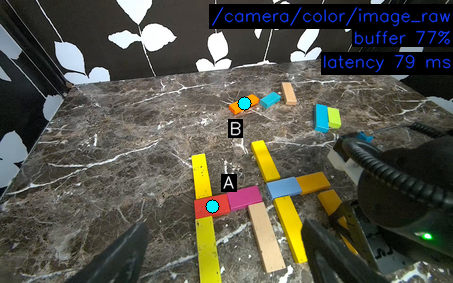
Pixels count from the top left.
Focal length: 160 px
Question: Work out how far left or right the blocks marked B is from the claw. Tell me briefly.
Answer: For the blocks marked B: 6.1 cm to the right.

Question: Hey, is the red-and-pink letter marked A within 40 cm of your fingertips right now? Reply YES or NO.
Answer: YES

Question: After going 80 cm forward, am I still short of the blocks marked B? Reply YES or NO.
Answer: NO

